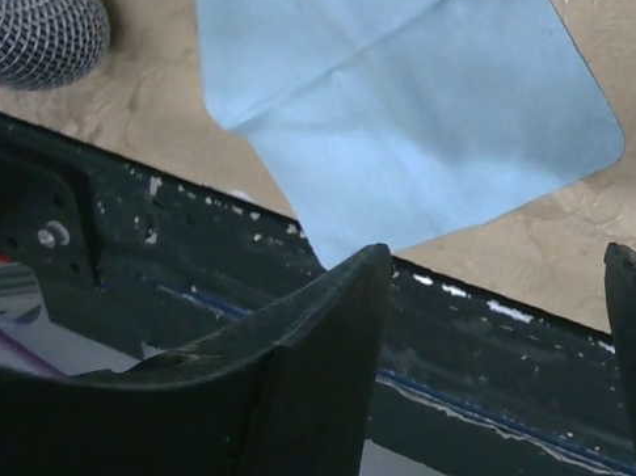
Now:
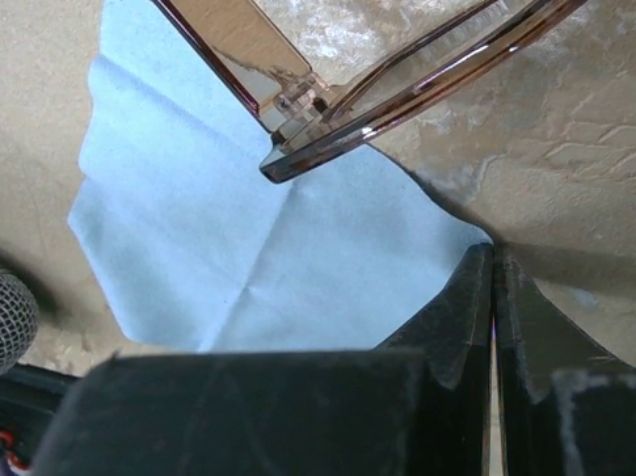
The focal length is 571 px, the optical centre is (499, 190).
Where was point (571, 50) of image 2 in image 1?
out of view
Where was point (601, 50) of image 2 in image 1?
out of view
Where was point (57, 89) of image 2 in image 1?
out of view
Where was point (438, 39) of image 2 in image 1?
out of view
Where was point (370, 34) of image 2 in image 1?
out of view
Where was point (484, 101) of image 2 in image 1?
out of view
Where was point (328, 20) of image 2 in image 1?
out of view
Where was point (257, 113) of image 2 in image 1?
out of view
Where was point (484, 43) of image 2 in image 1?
out of view
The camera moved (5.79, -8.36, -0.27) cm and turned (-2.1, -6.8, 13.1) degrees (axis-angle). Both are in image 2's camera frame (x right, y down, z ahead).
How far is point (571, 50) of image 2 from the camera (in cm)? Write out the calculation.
Same point in image 1: out of view, so can't triangulate
Depth by eye ~ 11.5 cm
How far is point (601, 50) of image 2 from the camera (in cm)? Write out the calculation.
Same point in image 1: out of view, so can't triangulate
Depth by eye ~ 11.3 cm
